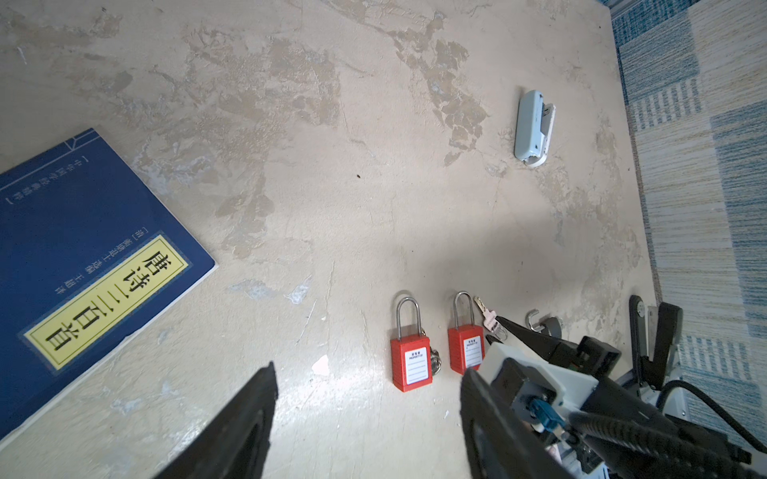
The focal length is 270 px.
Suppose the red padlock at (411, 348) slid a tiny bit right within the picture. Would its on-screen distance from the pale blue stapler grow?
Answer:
No.
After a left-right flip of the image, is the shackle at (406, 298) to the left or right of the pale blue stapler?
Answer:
Right.
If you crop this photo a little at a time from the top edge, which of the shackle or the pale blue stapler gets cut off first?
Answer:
The pale blue stapler.
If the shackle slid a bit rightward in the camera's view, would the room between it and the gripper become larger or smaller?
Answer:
Larger.
